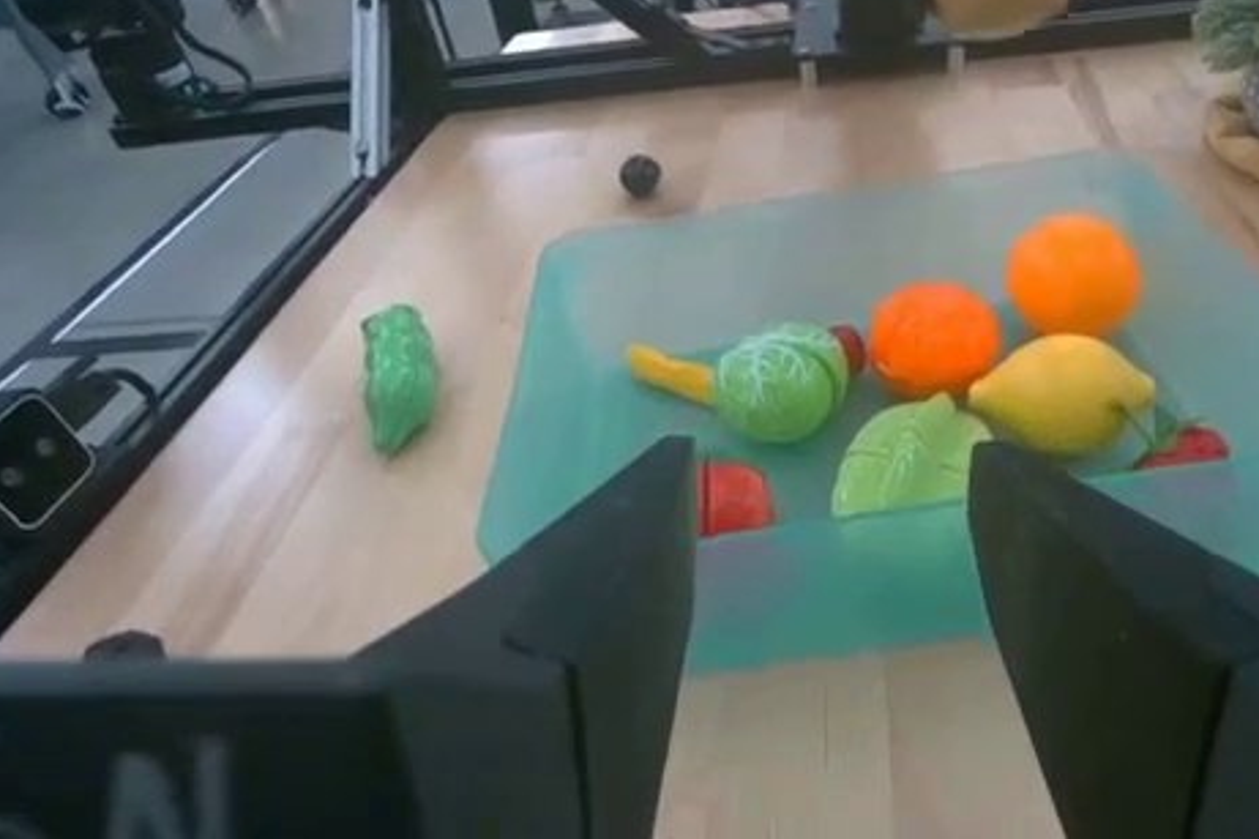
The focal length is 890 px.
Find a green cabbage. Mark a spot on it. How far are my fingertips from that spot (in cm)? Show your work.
Where the fingertips would meet: pixel (845, 490), depth ~ 10.9 cm
Green cabbage: pixel (785, 386), depth ~ 33.4 cm
Forward = object depth - fingertip depth = 33.4 - 10.9 = 22.5 cm
Right of the fingertips ~ -0.1 cm
Down from the fingertips ~ -0.1 cm
Distance = sqrt(forward**2 + right**2 + down**2) = sqrt(22.5**2 + (-0.1)**2 + (-0.1)**2) = 22.5 cm
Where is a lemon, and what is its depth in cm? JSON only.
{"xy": [1063, 394], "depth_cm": 30.9}
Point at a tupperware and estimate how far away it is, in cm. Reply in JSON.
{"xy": [626, 296], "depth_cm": 39.5}
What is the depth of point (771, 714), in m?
0.261
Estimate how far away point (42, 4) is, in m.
0.642
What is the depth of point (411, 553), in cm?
33.4
